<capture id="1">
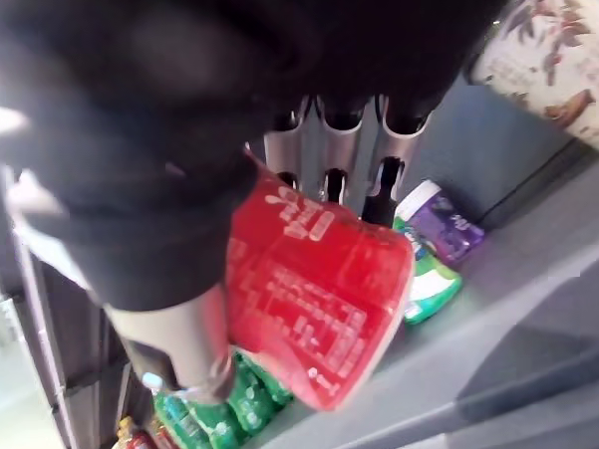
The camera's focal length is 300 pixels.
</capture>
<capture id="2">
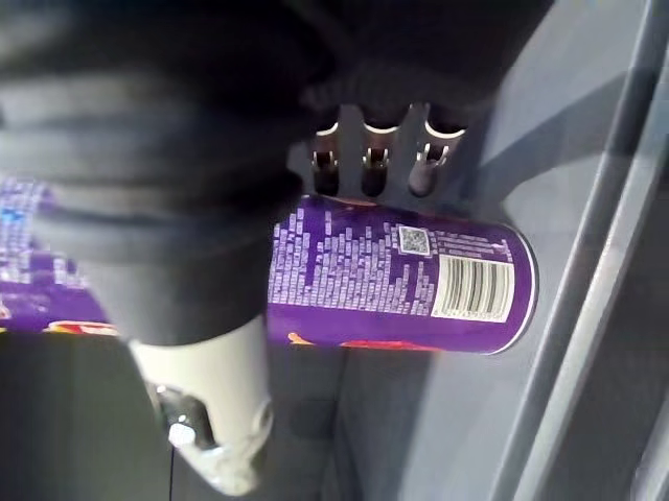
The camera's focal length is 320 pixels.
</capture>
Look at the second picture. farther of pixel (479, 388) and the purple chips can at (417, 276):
Pixel (479, 388).
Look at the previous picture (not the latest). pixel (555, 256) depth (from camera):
0.161 meters.
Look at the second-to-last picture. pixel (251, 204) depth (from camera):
0.098 meters.
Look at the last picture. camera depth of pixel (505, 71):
0.068 meters.
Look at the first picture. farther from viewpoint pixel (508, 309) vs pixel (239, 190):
Pixel (508, 309).
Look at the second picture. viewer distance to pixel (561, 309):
0.130 meters.
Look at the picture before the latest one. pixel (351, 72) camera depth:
0.063 meters.
